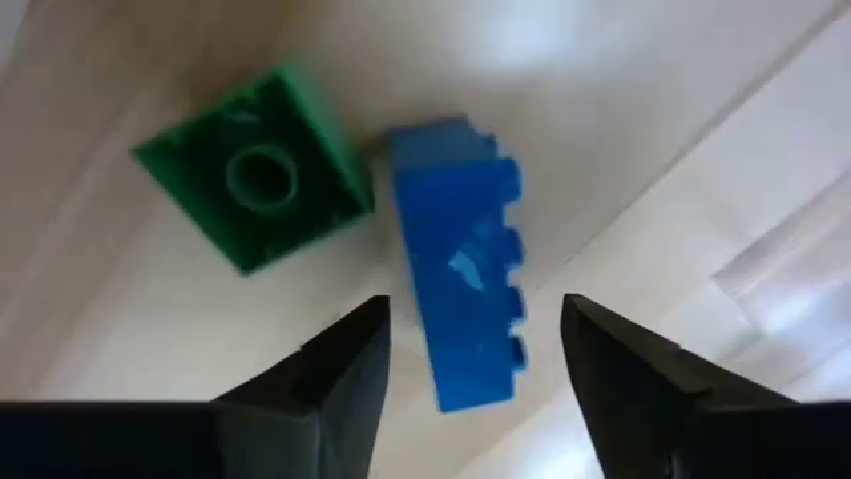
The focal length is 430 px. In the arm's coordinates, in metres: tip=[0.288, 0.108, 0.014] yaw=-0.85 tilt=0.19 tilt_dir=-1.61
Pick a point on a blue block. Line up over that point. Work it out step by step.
Blue block: pixel (458, 266)
Spot straight below the gripper: (475, 314)
Error right in the picture ≈ -0.009 m
Error up in the picture ≈ 0.026 m
Picture right, in the arm's axes = (cos(yaw), sin(yaw)) = (cos(-0.85), sin(-0.85)) = (0.660, -0.751)
Picture up, in the arm's axes = (-sin(yaw), cos(yaw)) = (0.751, 0.660)
Move = error right × picture right + error up × picture up = -0.009 × (0.660, -0.751) + 0.026 × (0.751, 0.660) = (0.014, 0.024) m
Target = tip + move = (0.288, 0.108) + (0.014, 0.024) = (0.302, 0.132) m
Distance to move = √(0.014² + 0.024²) = 0.028 m
Lined up before moving (within 0.02 m)? 0.028 ≥ 0.02, so no
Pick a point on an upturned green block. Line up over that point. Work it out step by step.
Upturned green block: pixel (253, 168)
Spot straight below the gripper: (475, 314)
Error right in the picture ≈ -0.046 m
Error up in the picture ≈ 0.042 m
Picture right, in the arm's axes = (cos(yaw), sin(yaw)) = (cos(-0.85), sin(-0.85)) = (0.660, -0.751)
Picture up, in the arm's axes = (-sin(yaw), cos(yaw)) = (0.751, 0.660)
Move = error right × picture right + error up × picture up = -0.046 × (0.660, -0.751) + 0.042 × (0.751, 0.660) = (0.001, 0.062) m
Target = tip + move = (0.288, 0.108) + (0.001, 0.062) = (0.289, 0.170) m
Distance to move = √(0.001² + 0.062²) = 0.062 m
Lined up before moving (within 0.02 m)? 0.062 ≥ 0.02, so no
